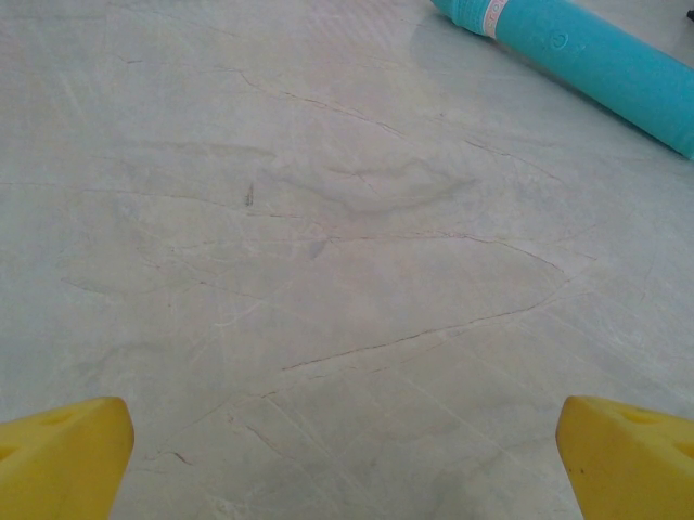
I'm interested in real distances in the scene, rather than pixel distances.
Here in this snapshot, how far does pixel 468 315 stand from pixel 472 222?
4.7 centimetres

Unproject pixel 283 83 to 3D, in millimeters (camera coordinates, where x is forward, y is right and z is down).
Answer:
(244, -33, -102)

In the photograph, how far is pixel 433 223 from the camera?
0.608ft

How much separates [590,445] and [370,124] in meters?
0.181

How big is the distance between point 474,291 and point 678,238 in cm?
10.1

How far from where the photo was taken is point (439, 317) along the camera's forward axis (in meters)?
0.159

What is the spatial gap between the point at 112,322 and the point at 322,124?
13.8 centimetres

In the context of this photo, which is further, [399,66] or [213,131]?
[399,66]

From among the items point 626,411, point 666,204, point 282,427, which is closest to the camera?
point 626,411

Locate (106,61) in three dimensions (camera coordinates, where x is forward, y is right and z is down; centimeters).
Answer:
(25.2, -14.0, -12.0)

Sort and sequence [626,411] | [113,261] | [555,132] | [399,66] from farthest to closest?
1. [399,66]
2. [555,132]
3. [113,261]
4. [626,411]

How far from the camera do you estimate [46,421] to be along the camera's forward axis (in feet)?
0.252

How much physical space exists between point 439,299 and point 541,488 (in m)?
0.069

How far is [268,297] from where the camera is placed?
161mm

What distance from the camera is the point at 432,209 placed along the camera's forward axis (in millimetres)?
190

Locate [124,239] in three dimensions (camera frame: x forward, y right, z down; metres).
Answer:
(0.175, -0.089, -0.009)

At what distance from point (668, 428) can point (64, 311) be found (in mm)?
179

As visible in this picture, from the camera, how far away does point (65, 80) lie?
239mm

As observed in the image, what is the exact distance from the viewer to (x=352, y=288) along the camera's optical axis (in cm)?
16.5

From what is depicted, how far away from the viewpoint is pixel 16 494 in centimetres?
6.3

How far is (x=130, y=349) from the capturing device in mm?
147

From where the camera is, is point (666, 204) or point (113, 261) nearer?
point (113, 261)
